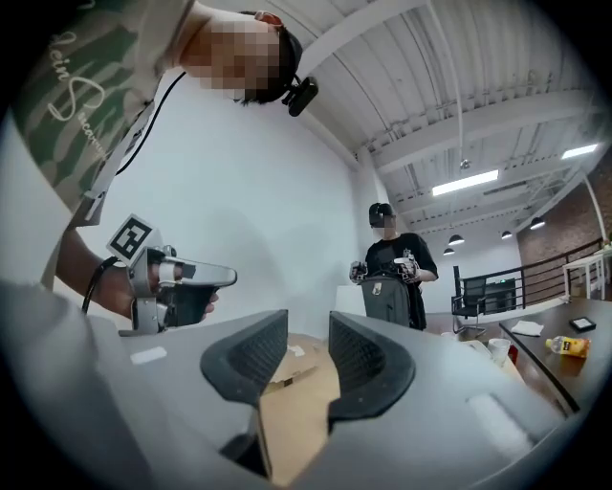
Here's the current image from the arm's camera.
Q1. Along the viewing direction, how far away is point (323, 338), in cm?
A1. 86.1 cm

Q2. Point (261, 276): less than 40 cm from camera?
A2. No

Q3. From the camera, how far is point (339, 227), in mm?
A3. 1259 mm

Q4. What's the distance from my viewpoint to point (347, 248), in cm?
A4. 128.4 cm

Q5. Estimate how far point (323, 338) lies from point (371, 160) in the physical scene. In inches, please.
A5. 87.8 in

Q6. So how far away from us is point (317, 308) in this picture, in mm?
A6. 878 mm

